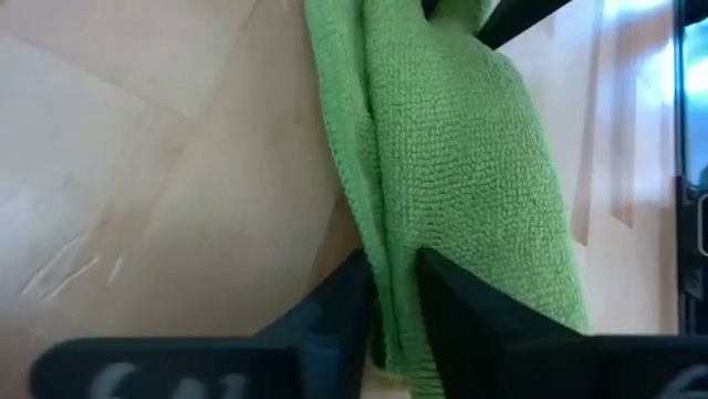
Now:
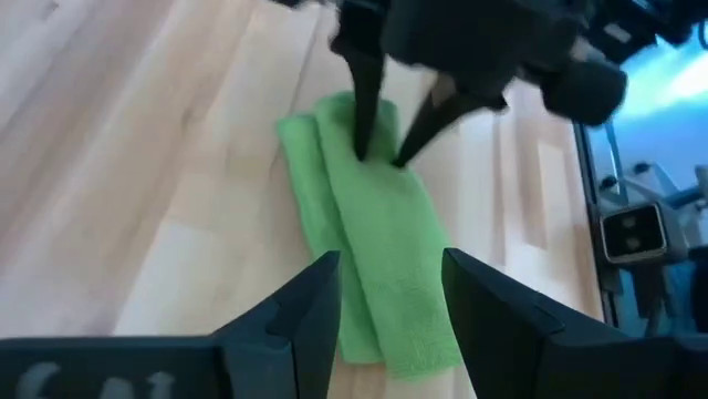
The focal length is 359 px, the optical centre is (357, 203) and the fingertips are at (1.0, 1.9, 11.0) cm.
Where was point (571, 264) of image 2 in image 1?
[653, 249]
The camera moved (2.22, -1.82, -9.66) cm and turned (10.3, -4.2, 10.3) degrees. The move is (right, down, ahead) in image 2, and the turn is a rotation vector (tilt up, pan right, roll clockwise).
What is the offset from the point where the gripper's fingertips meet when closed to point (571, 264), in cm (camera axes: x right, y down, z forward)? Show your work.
Same point in image 1: (653, 249)
Lens distortion: small
With the camera's turn undone = (653, 249) rotated by (-10.3, 4.2, -10.3) degrees = (719, 259)
Parallax in x = 719 - 571 = 148 px
Pixels from centre = 719 - 357 = 362 px
Depth = (focal length * move right - pixels from centre * move ahead) / parallax = (359 * 2.22 - 362 * (-9.66)) / 148 = (796.98 - (-3496.92)) / 148 = 4293.9 / 148 = 29.0 cm
Right of the camera: about 17.4 cm
Down from the camera: about 5.0 cm
Offset = (right, down, depth) - fingertips = (17.4, 5.0, 29.0) - (1.0, 1.9, 11.0) = (16.4, 3.1, 18.0) cm
Would the fingertips close on that exact spot? no
